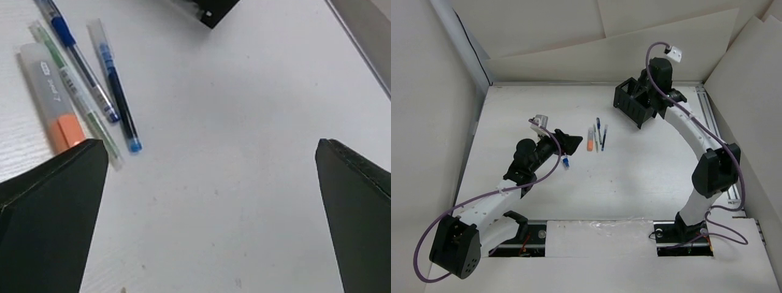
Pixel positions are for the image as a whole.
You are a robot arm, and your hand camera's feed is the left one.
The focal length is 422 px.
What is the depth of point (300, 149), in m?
0.510
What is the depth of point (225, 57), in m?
0.515
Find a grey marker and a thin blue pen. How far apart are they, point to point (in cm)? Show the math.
Grey marker: at (52, 93), depth ≈ 34.6 cm
Thin blue pen: at (115, 86), depth ≈ 38.9 cm
Difference across the image ≈ 4.2 cm
Depth difference = 38.9 − 34.6 = 4.3 cm
Distance = √(difference across the image² + depth difference²) = √(4.2² + 4.3²) = 6.0 cm
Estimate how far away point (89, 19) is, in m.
0.419
